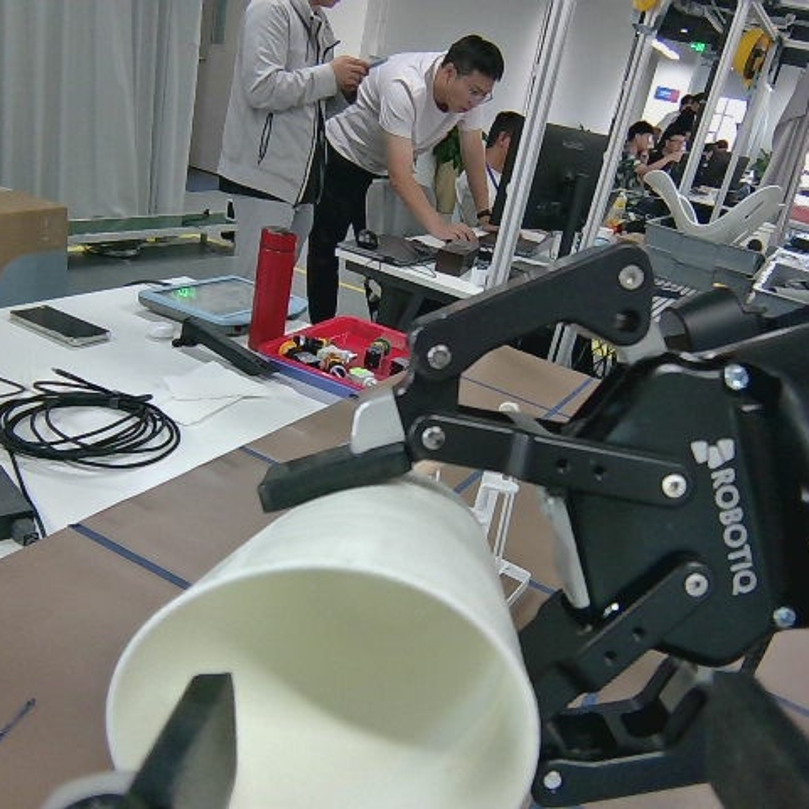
* **the white cup located at (356, 622) lateral offset:** left by 1in
